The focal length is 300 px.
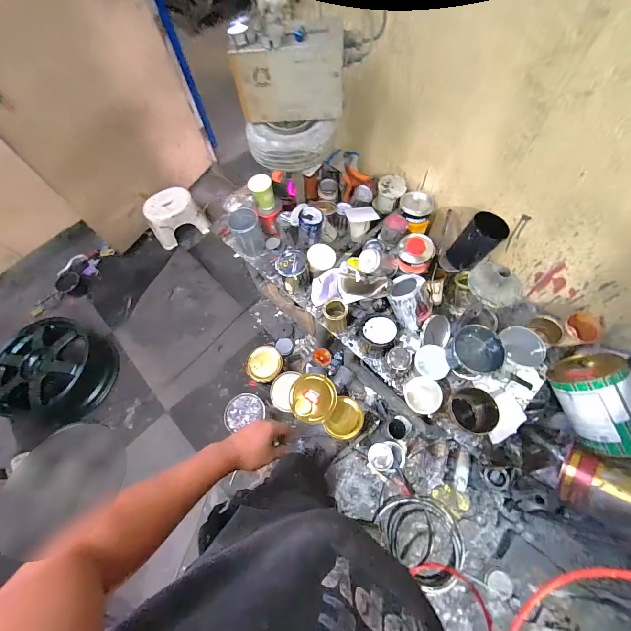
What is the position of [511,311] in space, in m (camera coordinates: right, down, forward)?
(0.634, -0.012, 0.975)

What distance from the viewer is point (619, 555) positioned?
744mm

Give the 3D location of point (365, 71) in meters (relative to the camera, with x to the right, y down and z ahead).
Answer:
(0.148, -0.716, 0.885)

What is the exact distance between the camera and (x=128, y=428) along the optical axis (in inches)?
57.54

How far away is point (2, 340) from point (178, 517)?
225.4cm

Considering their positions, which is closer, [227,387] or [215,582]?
[215,582]

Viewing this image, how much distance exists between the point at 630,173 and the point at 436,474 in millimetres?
1161

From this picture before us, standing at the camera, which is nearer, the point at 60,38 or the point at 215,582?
the point at 215,582

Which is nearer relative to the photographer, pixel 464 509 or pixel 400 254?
pixel 400 254

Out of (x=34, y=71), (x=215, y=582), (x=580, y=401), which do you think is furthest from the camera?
(x=34, y=71)

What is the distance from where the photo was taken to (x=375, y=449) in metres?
1.25

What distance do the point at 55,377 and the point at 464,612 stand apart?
1.98 m

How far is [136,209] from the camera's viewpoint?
6.583 feet

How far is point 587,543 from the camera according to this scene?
838 millimetres

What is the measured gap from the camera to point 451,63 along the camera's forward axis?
72.3 centimetres

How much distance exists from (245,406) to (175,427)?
49.7cm

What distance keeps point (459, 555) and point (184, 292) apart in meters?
1.85

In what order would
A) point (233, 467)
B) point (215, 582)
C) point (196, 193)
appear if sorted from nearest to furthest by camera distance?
point (215, 582) < point (233, 467) < point (196, 193)

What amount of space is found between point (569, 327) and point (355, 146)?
88.9cm

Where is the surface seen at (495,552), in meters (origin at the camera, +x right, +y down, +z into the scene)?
(0.706, 0.931, 1.180)

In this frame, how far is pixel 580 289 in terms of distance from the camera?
0.84 meters

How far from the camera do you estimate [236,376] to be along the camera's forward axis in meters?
1.53

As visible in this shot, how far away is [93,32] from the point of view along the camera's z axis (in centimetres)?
145.8
